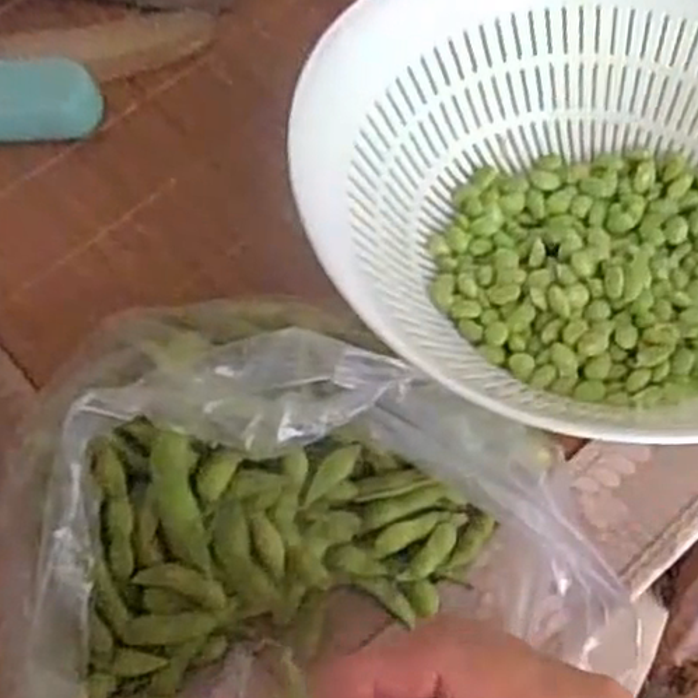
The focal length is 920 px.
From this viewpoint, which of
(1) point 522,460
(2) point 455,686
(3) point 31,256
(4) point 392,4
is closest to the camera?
(2) point 455,686

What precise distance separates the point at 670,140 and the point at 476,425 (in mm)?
209

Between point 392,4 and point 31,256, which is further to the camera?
point 31,256

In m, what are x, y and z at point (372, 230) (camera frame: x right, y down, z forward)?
(0.013, -0.055, 0.446)

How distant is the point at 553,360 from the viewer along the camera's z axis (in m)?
0.423

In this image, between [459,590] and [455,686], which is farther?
[459,590]

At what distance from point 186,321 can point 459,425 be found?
138 millimetres

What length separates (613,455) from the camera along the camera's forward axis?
430 millimetres

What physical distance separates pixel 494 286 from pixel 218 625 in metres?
0.202

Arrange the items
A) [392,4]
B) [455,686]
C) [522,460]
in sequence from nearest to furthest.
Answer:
[455,686], [522,460], [392,4]

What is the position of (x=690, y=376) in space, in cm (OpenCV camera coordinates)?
(15.9, 1.3, 41.3)

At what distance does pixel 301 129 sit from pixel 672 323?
0.188 m

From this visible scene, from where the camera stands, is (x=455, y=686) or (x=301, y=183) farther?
(x=301, y=183)

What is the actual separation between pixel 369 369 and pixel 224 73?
0.266 meters

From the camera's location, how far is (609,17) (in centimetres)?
47.6

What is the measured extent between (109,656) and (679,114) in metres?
0.385

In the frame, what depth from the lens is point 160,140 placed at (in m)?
0.562

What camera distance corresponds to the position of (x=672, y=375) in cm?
41.2

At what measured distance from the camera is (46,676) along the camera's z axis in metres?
0.379

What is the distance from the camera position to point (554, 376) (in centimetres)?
42.3

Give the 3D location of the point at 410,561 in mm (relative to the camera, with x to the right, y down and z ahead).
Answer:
(28, 96, 406)

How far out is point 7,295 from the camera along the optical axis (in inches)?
20.69

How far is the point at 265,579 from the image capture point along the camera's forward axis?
397 millimetres
